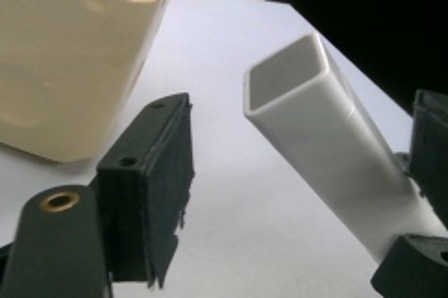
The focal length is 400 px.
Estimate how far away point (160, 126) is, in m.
0.09
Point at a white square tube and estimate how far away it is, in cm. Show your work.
Location: (332, 145)
Edge pixels: (303, 179), (378, 131)
Size in pixels = √((378 - 303)² + (179 - 131)²) = 89 px
True size ≈ 2.1 cm
Distance from the camera = focal length × true size / size in pixels = 400 × 2.1 / 89 = 9.4 cm
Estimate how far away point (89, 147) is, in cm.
21.0
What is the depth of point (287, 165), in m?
0.32
